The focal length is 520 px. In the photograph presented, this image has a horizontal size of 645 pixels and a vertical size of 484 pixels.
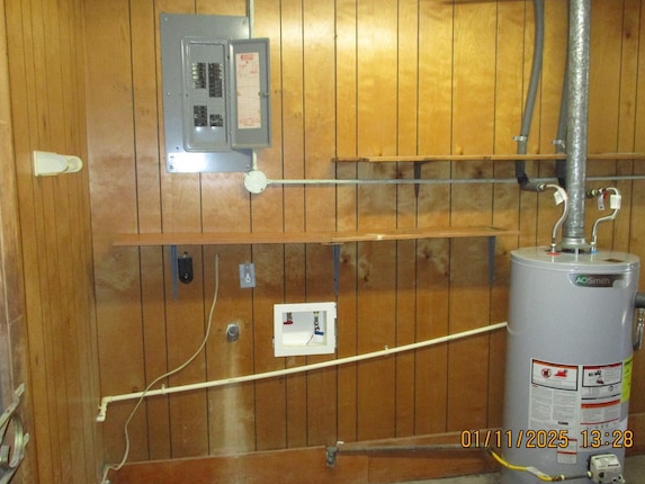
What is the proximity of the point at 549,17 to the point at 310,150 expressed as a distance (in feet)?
3.75

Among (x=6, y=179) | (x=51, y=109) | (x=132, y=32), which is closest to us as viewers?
(x=6, y=179)

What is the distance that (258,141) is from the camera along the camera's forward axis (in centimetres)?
195

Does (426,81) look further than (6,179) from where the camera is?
Yes

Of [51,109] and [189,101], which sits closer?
[51,109]

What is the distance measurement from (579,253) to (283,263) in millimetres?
1138

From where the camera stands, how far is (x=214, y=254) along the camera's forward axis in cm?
203

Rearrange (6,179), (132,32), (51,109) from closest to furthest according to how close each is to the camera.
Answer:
(6,179) → (51,109) → (132,32)

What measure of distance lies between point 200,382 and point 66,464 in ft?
2.03

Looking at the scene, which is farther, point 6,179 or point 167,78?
point 167,78

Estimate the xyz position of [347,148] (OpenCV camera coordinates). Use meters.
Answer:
(0.10, -0.38, 2.07)

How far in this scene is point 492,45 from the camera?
2.12 m

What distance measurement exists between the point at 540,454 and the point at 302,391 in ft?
3.08

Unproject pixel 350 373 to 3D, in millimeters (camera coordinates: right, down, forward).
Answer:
(119, 557, 2188)

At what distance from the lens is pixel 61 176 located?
1.58m

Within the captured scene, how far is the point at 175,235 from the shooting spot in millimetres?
1928

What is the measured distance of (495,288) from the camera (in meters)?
2.24

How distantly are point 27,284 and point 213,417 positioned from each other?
3.56ft

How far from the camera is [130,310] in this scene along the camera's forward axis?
2010 millimetres

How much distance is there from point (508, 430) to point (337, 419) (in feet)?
2.26

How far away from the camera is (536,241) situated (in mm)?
2243

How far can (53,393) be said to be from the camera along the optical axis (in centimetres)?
142

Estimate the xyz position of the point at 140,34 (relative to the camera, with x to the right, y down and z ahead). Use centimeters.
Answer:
(-68, -77, 191)
